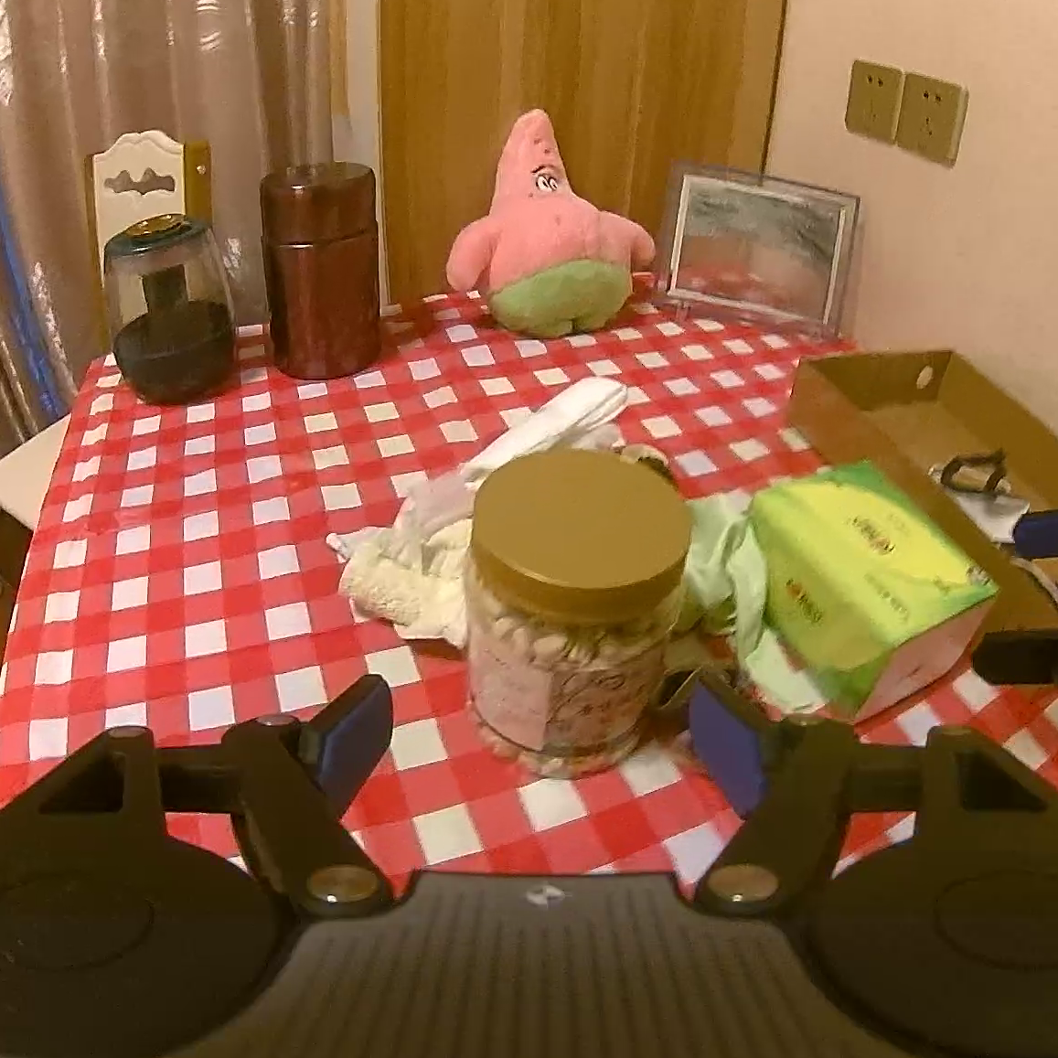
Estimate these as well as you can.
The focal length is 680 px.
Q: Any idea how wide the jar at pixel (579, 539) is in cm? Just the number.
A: 8.8
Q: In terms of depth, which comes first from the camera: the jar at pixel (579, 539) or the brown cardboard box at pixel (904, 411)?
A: jar
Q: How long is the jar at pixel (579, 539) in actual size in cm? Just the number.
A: 16.1
